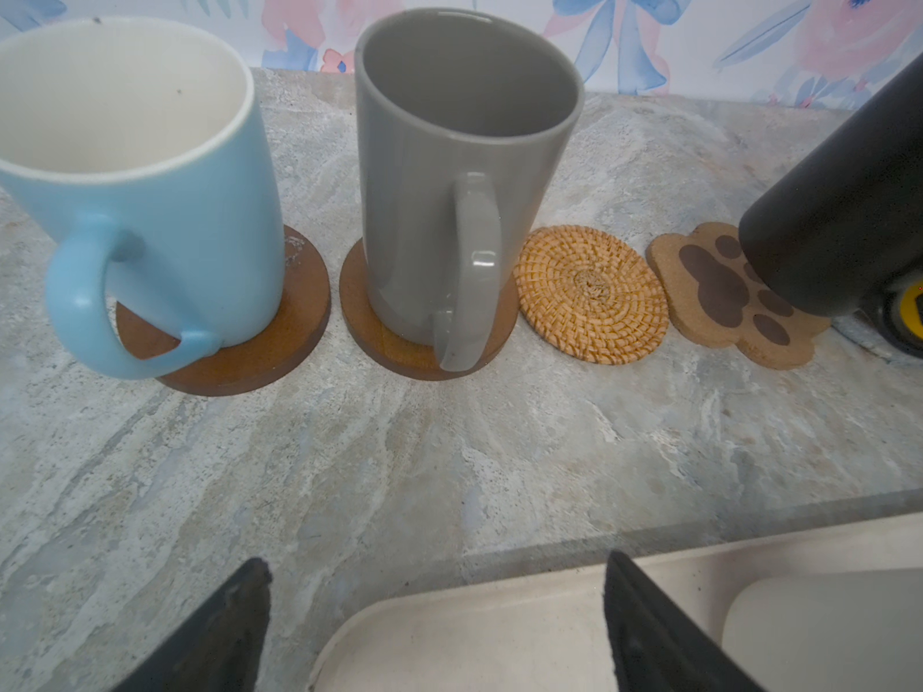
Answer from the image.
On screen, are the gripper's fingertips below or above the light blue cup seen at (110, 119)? Below.
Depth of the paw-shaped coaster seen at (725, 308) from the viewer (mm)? 262 millimeters.
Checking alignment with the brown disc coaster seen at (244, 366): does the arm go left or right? Left.
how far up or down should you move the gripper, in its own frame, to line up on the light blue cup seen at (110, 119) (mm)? 97 millimeters up.
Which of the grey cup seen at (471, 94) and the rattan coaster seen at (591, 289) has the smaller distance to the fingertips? The grey cup.
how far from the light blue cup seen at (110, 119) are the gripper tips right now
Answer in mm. 195 millimeters.
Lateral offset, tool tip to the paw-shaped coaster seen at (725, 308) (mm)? 202 millimeters to the right.
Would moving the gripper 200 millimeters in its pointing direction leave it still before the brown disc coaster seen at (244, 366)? No.
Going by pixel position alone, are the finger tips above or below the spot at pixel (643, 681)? Above.
